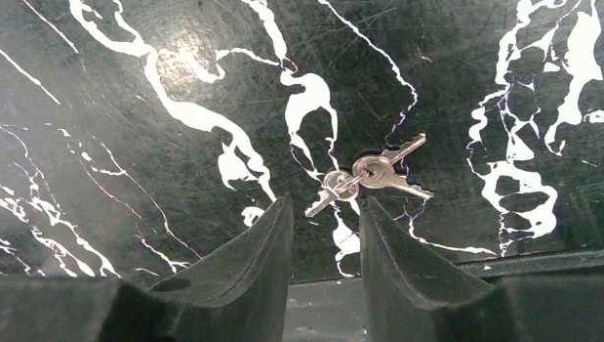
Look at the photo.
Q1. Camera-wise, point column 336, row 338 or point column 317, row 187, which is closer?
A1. Point column 317, row 187

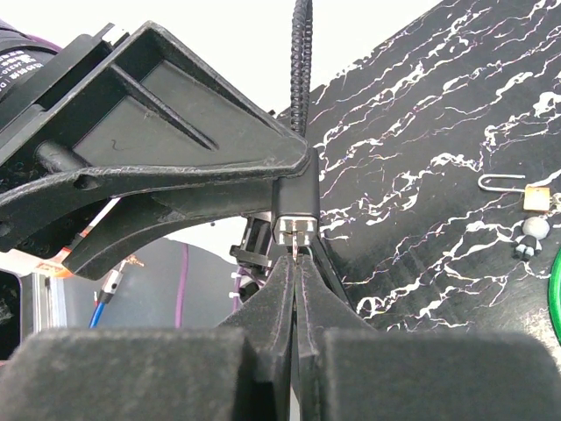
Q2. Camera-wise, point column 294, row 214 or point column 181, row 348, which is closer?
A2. Point column 181, row 348

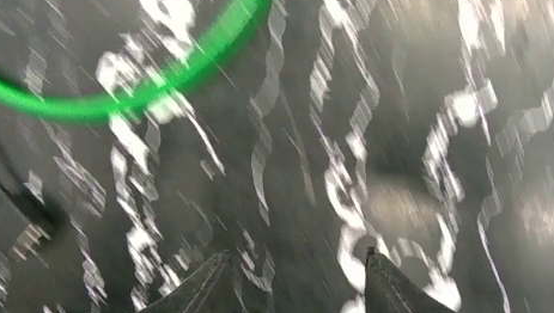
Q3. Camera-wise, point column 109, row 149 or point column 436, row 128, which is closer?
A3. Point column 436, row 128

